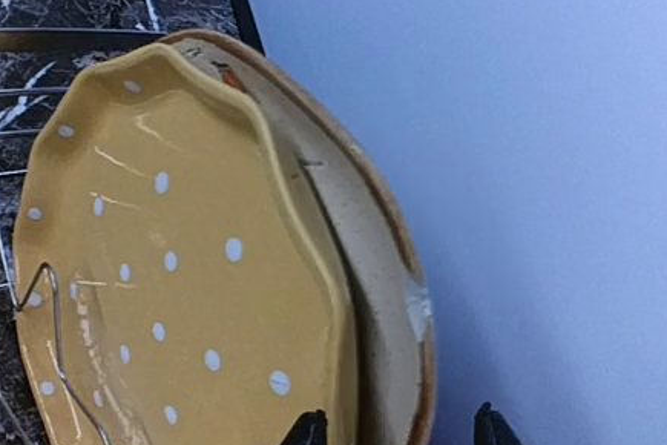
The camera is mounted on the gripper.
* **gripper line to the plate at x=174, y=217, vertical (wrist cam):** Up by 0.3 cm.
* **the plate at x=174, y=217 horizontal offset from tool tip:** Left by 7.5 cm.
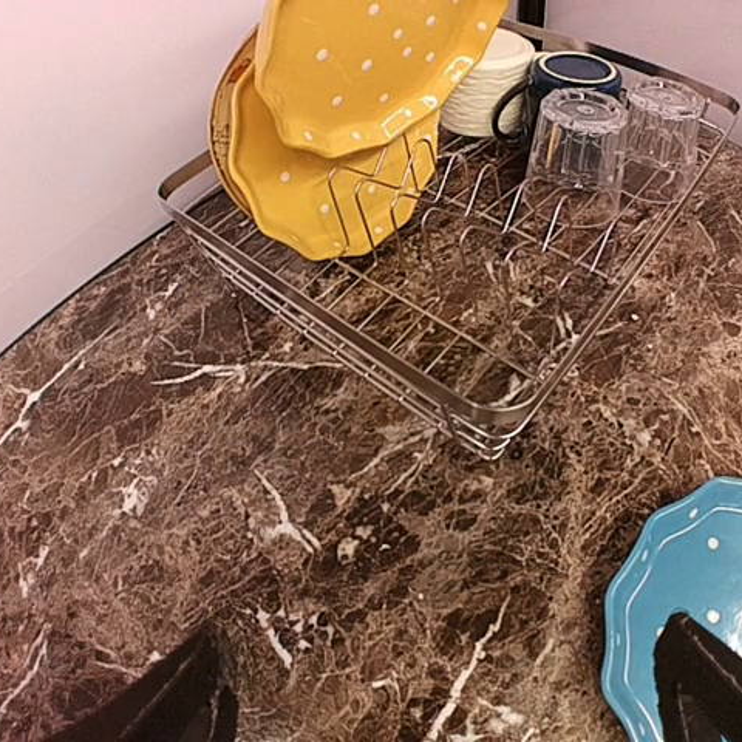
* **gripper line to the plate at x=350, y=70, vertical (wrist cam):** Up by 14.1 cm.
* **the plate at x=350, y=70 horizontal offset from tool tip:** Left by 5.8 cm.
